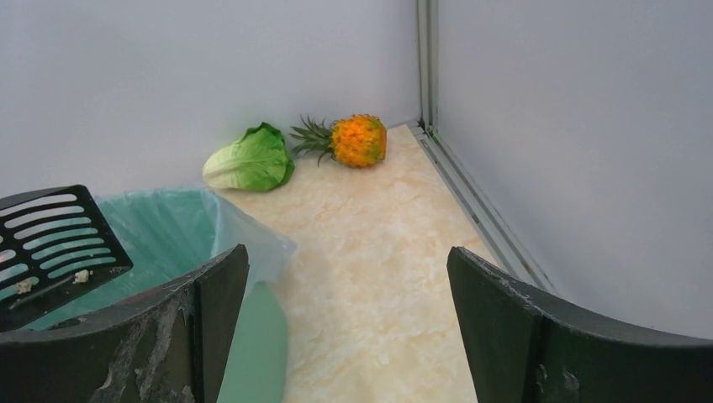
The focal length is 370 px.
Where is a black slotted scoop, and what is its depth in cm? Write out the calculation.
Location: (63, 253)
Endpoints: (13, 195), (68, 302)
Size in the image = sqrt((68 - 13)^2 + (302 - 195)^2) = 120 px
True size ≈ 9.8 cm
Depth = focal length * true size / size in the image = 370 * 9.8 / 120 = 30.2 cm
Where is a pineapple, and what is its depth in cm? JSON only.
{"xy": [352, 140], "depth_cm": 67.3}
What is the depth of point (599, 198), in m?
0.426
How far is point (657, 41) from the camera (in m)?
0.299
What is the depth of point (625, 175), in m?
0.377
